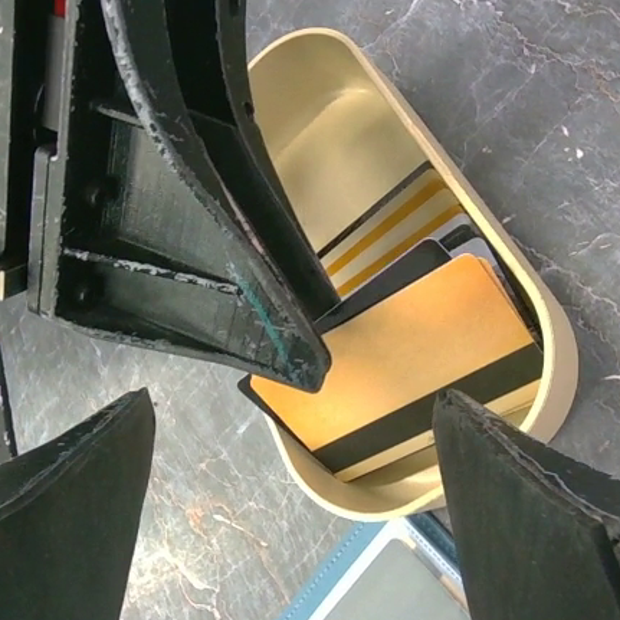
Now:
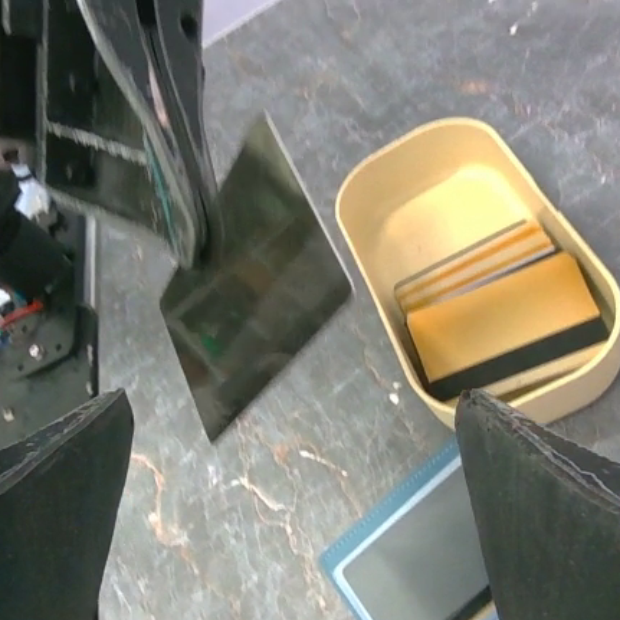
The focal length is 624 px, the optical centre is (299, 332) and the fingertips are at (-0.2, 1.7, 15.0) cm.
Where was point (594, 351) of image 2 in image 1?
[532, 390]
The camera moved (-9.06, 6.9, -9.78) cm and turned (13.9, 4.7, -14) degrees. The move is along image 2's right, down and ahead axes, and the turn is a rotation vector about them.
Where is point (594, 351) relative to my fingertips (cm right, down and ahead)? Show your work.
In image 1: (532, 390)
Lens distortion: small
Without the rotation = (532, 390) rotated by (-13.9, -4.7, 14) degrees = (448, 596)
Parallax in y = 596 − 351 = 245 px
Pixels from centre = 596 − 332 = 264 px
Depth = (focal length × move down − pixels from centre × move ahead) / parallax = (624 × 6.9 − 264 × (-9.78)) / 245 = (4305.6 − (-2581.92)) / 245 = 6887.52 / 245 = 28.1 cm
Right of the camera = (x − centre x) × depth / focal length = (594 − 299) × 28.1 / 624 = 13.3 cm
Down from the camera = (y − centre y) × depth / focal length = (351 − 332) × 28.1 / 624 = 0.9 cm
Offset = (right, down, depth) − fingertips = (13.3, 0.9, 28.1) − (-0.2, 1.7, 15.0) = (13.5, -0.8, 13.1) cm
Is that point where the fingertips would close? no
